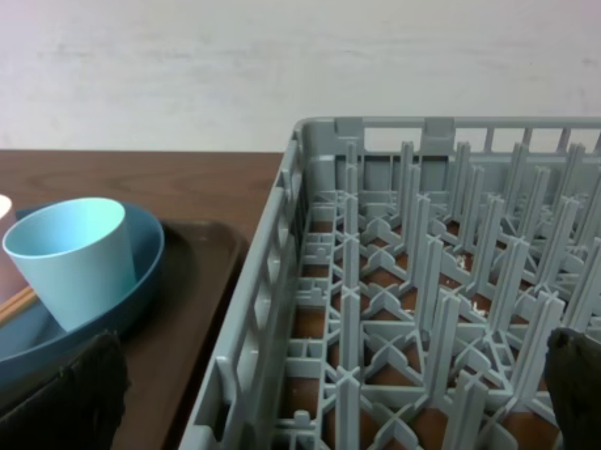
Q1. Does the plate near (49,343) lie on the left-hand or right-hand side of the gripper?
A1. I'm going with left.

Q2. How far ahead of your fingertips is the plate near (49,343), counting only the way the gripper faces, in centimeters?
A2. The plate near (49,343): 12 cm.

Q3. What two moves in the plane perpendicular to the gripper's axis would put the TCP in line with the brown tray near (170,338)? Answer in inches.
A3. You'd move 5 in left and 6 in down.

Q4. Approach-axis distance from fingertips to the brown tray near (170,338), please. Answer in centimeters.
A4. The brown tray near (170,338): 18 cm.

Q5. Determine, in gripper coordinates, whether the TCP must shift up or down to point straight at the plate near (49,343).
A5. It's down.

